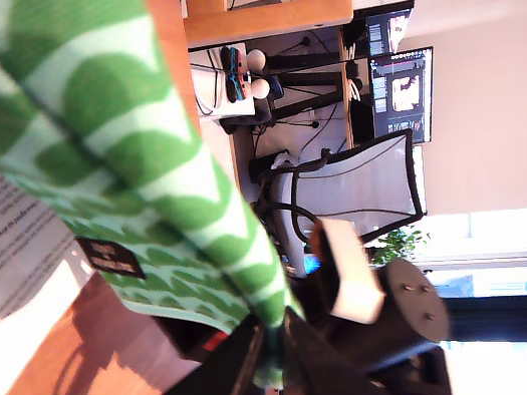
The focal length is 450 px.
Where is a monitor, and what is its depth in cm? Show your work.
Position in the image: (403, 75)
Edge pixels: (370, 95), (431, 95)
Span in pixels = 431 − 370 = 61 px
True span ≈ 37.8 cm
Depth = focal length × true span / span in pixels = 450 × 37.8 / 61 = 278.9 cm
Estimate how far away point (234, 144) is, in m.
2.825
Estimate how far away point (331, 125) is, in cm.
309.0
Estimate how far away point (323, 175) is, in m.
2.151
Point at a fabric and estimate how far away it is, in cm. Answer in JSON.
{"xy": [52, 85], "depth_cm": 8.7}
